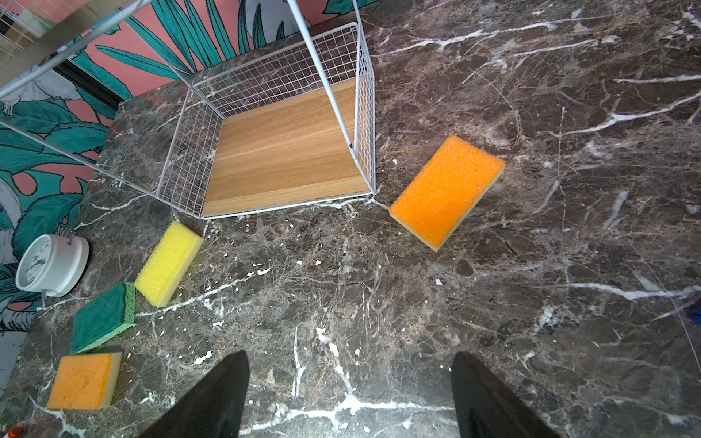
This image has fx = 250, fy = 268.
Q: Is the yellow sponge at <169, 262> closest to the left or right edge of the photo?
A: left
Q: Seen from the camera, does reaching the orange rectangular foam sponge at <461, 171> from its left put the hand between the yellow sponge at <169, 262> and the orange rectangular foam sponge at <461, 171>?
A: yes
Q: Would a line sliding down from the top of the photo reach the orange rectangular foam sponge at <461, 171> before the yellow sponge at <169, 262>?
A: yes
